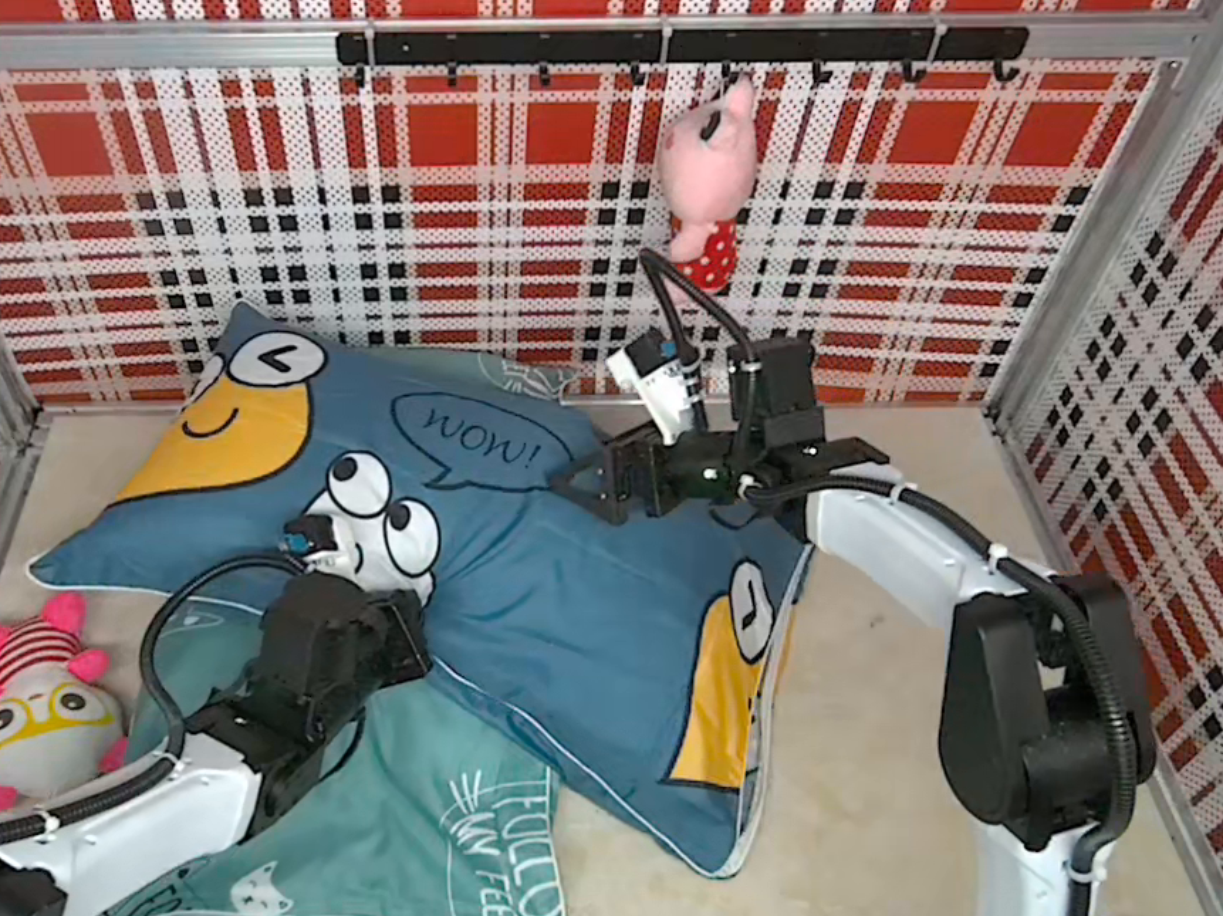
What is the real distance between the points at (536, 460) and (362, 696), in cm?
28.0
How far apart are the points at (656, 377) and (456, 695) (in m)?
0.317
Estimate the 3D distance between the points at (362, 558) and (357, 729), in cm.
14.5
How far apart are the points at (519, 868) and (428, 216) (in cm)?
65.4
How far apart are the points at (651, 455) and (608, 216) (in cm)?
36.6
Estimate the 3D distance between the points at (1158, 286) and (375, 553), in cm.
80.2
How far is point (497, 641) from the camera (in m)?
0.864
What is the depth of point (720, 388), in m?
0.825
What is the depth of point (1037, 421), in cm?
122.6
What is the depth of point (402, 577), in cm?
87.1
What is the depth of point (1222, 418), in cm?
92.5
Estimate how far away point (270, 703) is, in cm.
69.0
